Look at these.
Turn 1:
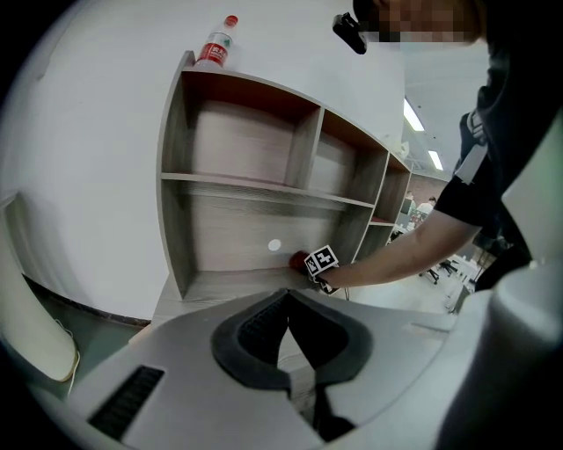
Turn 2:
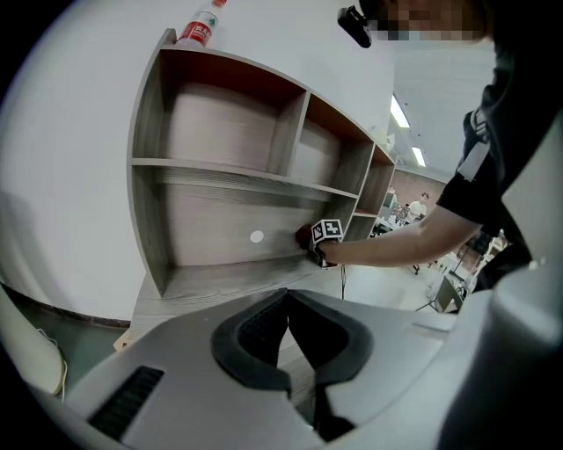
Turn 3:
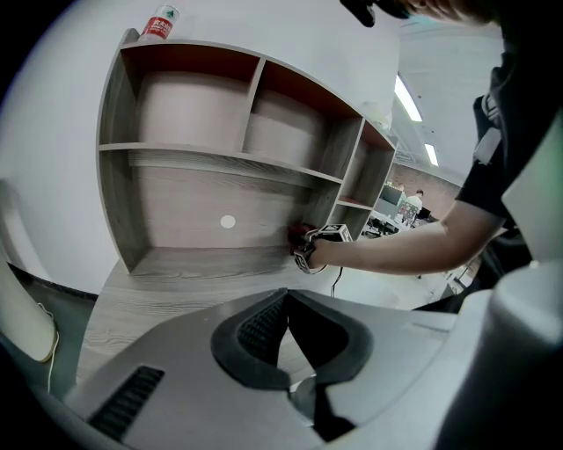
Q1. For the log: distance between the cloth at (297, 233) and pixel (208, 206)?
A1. 31.4 cm

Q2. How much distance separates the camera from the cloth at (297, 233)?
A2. 47.5 cm

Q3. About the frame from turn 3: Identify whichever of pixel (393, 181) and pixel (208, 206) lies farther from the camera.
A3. pixel (393, 181)

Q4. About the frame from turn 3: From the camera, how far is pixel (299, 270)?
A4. 48.4 cm

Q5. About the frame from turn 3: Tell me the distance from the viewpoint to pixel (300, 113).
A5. 34.8 cm

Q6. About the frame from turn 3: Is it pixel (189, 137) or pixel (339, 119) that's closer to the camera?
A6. pixel (189, 137)

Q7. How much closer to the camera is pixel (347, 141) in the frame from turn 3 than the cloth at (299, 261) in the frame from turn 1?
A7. 17.3 cm

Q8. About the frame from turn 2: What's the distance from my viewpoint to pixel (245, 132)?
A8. 31.2 cm

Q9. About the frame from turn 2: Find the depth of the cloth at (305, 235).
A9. 55.1 cm

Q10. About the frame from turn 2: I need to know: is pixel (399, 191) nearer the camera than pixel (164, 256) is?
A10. no

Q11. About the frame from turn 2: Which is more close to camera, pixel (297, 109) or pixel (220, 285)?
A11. pixel (297, 109)

